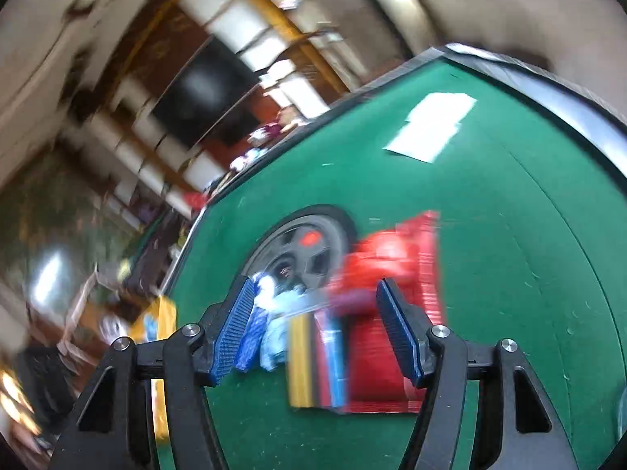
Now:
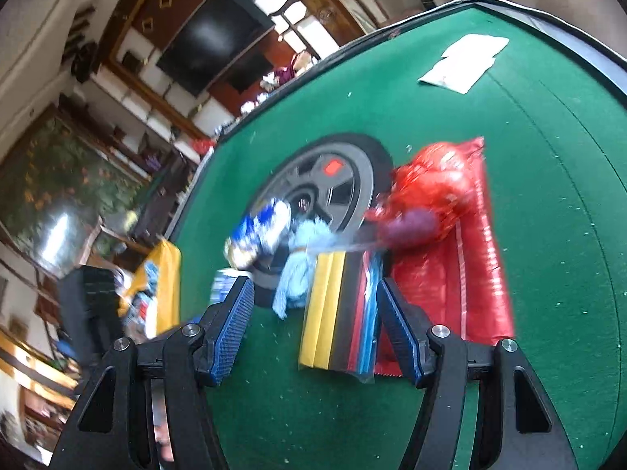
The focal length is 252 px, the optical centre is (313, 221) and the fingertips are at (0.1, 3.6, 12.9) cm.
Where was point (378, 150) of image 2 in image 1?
[348, 222]
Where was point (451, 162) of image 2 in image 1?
[386, 252]
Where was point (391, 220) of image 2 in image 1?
[345, 294]
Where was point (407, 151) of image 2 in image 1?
[373, 223]
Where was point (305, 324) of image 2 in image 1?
[288, 373]
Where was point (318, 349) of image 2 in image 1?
[298, 393]
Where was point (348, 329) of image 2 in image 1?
[323, 375]
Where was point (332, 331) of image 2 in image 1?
[311, 378]
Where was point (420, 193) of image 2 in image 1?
[363, 275]
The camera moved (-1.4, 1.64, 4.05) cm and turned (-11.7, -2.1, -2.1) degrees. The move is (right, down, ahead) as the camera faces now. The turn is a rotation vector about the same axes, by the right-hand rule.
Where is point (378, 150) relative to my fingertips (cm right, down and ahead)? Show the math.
In image 1: (348, 222)
Lens distortion: too large to triangulate
Depth by eye ≈ 24.7 cm
Right of the camera ≈ 6.7 cm
Down from the camera ≈ -7.4 cm
From the fingertips = (right, down, depth) - fingertips = (6.7, -7.4, 24.7) - (0.1, 3.6, 12.9) = (6.6, -11.0, 11.8) cm
Would closing now pinch that exact spot? no
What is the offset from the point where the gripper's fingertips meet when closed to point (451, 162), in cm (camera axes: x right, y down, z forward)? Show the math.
In image 1: (386, 252)
Lens distortion: too large to triangulate
Depth by eye ≈ 11.7 cm
Right of the camera ≈ 7.4 cm
Down from the camera ≈ -3.1 cm
From the fingertips = (right, down, depth) - fingertips = (7.4, -3.1, 11.7) - (0.1, 3.6, 12.9) = (7.3, -6.7, -1.2) cm
Would closing now pinch that exact spot? no
